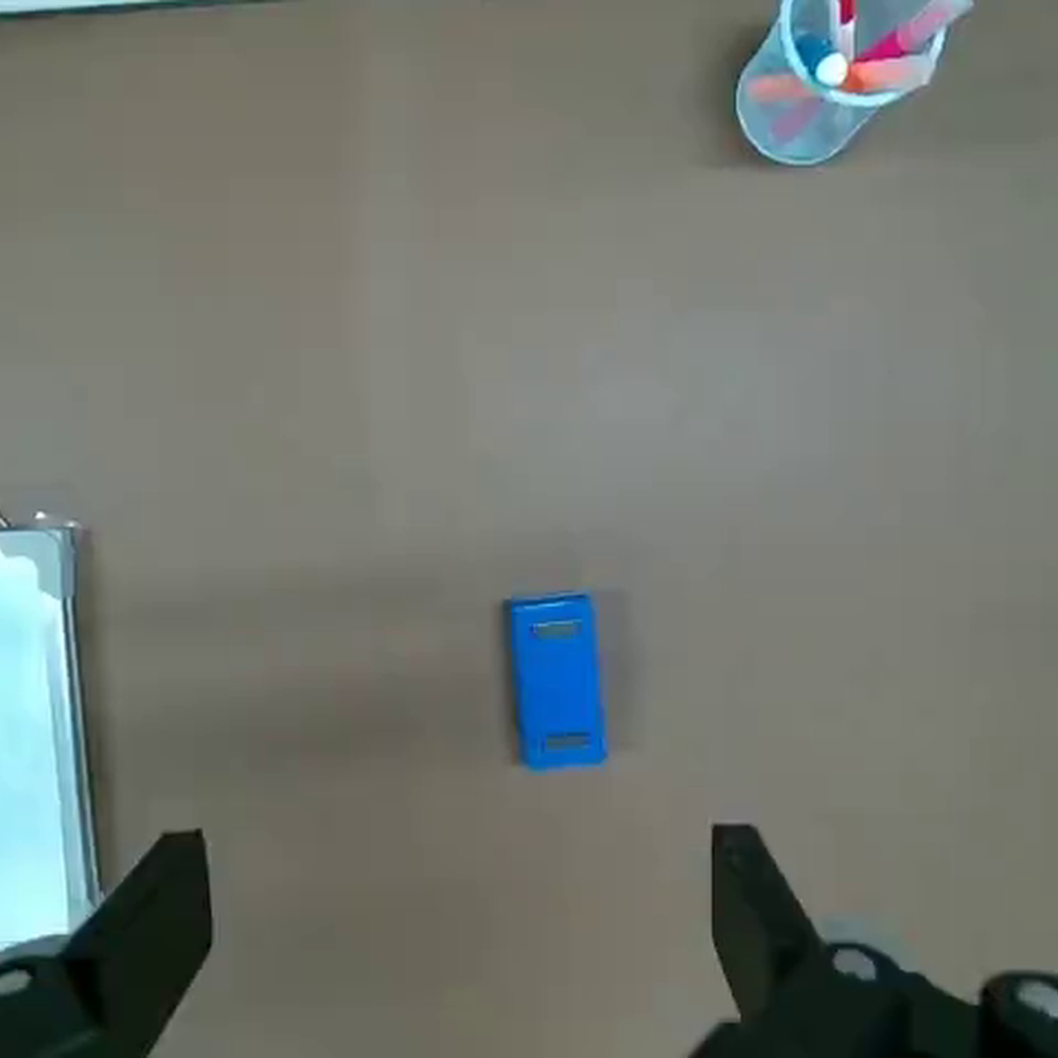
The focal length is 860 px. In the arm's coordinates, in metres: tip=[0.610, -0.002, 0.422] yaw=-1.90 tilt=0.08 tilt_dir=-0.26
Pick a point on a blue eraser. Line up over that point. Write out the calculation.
Blue eraser: at (547, 627)
Spot straight below the gripper: (507, 591)
Error right in the picture ≈ 0.025 m
Error up in the picture ≈ -0.020 m
Picture right, in the arm's axes = (cos(yaw), sin(yaw)) = (cos(-1.90), sin(-1.90)) = (-0.323, -0.946)
Picture up, in the arm's axes = (-sin(yaw), cos(yaw)) = (0.946, -0.323)
Move = error right * picture right + error up * picture up = 0.025 * (-0.323, -0.946) + (-0.020) * (0.946, -0.323) = (-0.027, -0.017) m
New position = tip + move = (0.610, -0.002) + (-0.027, -0.017) = (0.583, -0.019) m
Length of the move = sqrt((-0.027)^2 + (-0.017)^2) = 0.032 m
Lined up already (within 0.02 m)? 0.032 >= 0.02, so no
